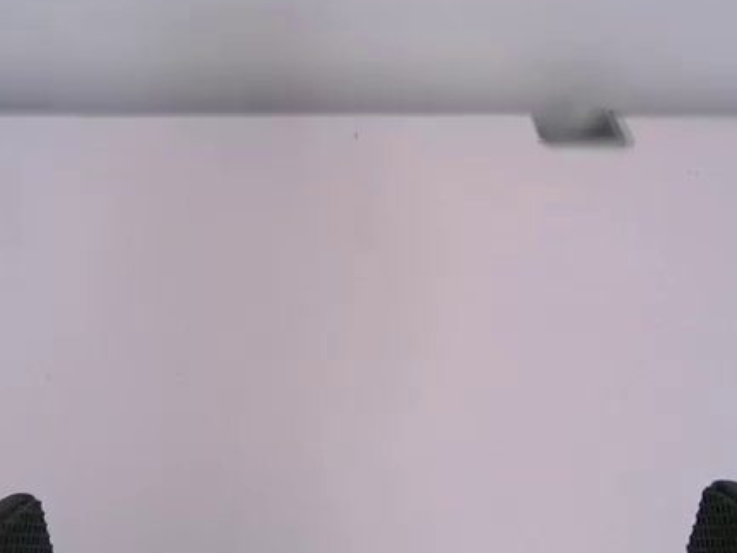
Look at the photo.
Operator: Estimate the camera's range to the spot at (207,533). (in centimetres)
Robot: 27.6 cm
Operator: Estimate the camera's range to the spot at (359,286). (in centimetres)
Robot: 35.8 cm
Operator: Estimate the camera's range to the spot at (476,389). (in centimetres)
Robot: 33.0 cm
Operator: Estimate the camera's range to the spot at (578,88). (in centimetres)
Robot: 47.7 cm
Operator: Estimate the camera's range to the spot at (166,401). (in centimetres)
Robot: 30.6 cm
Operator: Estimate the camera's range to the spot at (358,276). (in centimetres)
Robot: 36.1 cm
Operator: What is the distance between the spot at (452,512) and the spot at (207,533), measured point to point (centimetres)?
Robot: 10.5 cm
